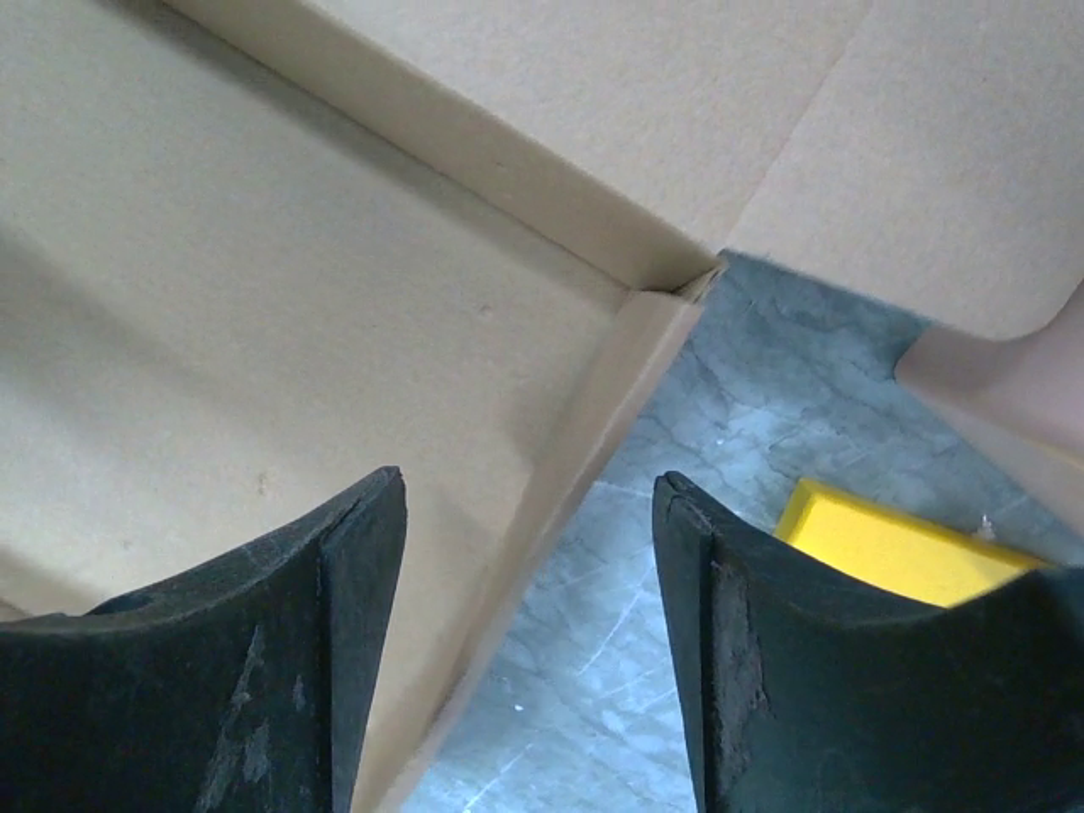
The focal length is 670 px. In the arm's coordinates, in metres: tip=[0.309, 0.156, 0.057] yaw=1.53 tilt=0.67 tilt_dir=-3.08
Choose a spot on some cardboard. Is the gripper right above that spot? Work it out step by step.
Cardboard: at (258, 309)
Where the gripper would land: (553, 434)
Gap right in the image: about -0.084 m
Gap up in the image: about 0.034 m
Image right, in the arm's axes = (cos(yaw), sin(yaw)) = (cos(1.53), sin(1.53)) = (0.041, 0.999)
Image up, in the arm's axes = (-sin(yaw), cos(yaw)) = (-0.999, 0.041)
Move = gap right * image right + gap up * image up = -0.084 * (0.041, 0.999) + 0.034 * (-0.999, 0.041) = (-0.037, -0.083) m
Goal = tip + move = (0.309, 0.156) + (-0.037, -0.083) = (0.272, 0.073) m
Distance to move = sqrt((-0.037)^2 + (-0.083)^2) = 0.091 m
Lined up (within 0.02 m)? 0.091 >= 0.02, so no
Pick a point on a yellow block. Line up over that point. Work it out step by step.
Yellow block: at (912, 558)
Where the gripper would land: (553, 434)
Gap right in the image: about 0.100 m
Gap up in the image: about -0.032 m
Image right, in the arm's axes = (cos(yaw), sin(yaw)) = (cos(1.53), sin(1.53)) = (0.041, 0.999)
Image up, in the arm's axes = (-sin(yaw), cos(yaw)) = (-0.999, 0.041)
Move = gap right * image right + gap up * image up = 0.100 * (0.041, 0.999) + (-0.032) * (-0.999, 0.041) = (0.036, 0.099) m
Goal = tip + move = (0.309, 0.156) + (0.036, 0.099) = (0.345, 0.255) m
Distance to move = sqrt(0.036^2 + 0.099^2) = 0.105 m
Lined up already (within 0.02 m)? 0.105 >= 0.02, so no
